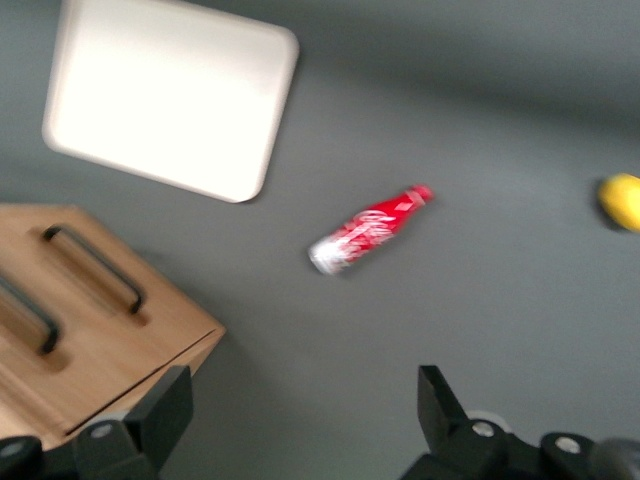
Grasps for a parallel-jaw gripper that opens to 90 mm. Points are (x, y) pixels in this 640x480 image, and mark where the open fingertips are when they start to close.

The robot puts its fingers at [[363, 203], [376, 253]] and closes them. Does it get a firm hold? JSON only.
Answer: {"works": true}

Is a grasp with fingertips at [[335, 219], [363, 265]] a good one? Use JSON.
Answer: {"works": true}

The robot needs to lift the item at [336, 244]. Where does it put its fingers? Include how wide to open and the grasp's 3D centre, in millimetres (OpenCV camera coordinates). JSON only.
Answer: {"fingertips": [[359, 206], [386, 245]], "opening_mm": 73, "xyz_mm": [73, -22, 586]}

